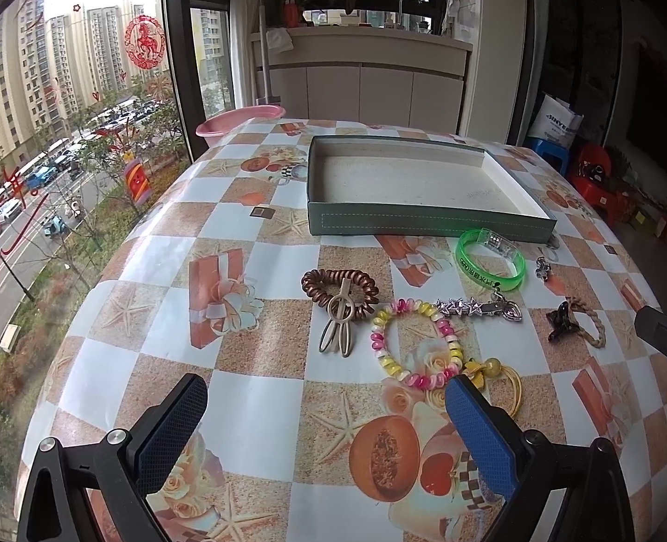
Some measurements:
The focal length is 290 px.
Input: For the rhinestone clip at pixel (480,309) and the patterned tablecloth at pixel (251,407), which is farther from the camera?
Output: The rhinestone clip lies farther out.
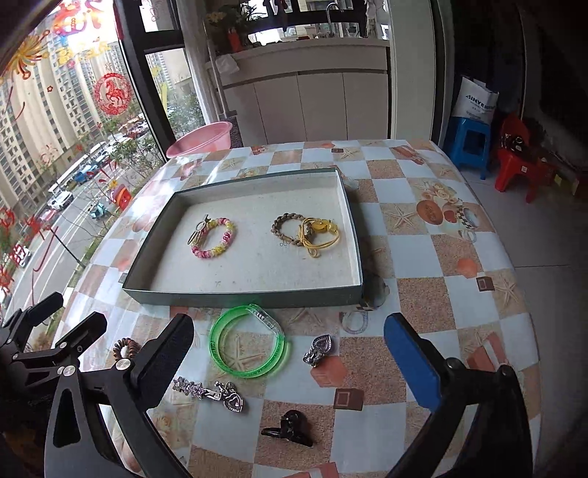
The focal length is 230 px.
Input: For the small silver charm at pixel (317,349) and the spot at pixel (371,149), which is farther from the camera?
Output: The spot at pixel (371,149) lies farther out.
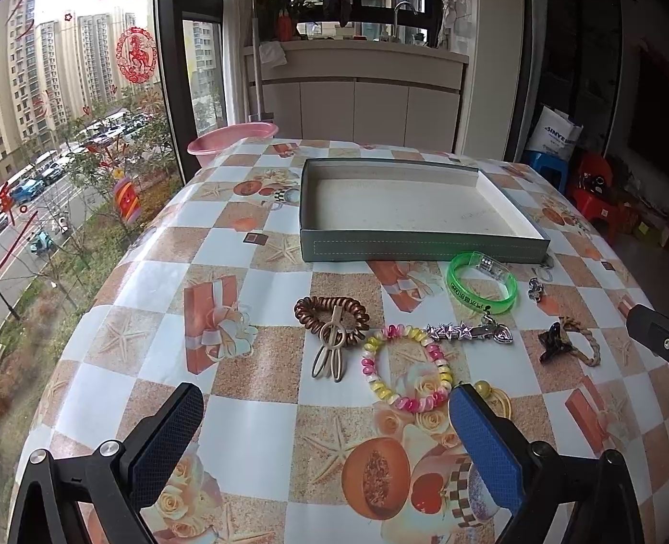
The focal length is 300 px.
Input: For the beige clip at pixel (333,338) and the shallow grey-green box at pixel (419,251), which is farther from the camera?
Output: The shallow grey-green box lies farther out.
